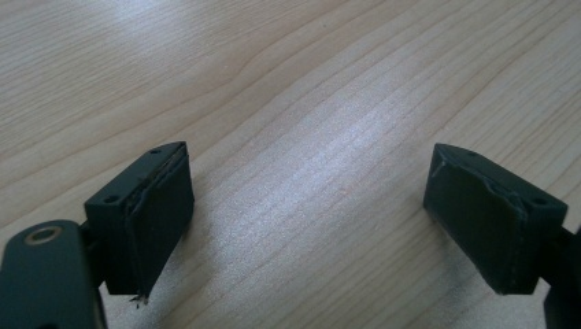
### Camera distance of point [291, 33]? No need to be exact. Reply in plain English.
The distance between the camera and point [291, 33] comes out to 14cm.

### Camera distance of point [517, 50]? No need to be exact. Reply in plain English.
The distance between the camera and point [517, 50] comes out to 14cm.

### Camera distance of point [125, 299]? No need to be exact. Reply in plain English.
The distance between the camera and point [125, 299] comes out to 9cm.

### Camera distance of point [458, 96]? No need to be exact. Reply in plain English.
The distance between the camera and point [458, 96] comes out to 13cm.

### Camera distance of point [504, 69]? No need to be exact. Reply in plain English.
The distance between the camera and point [504, 69] comes out to 13cm.

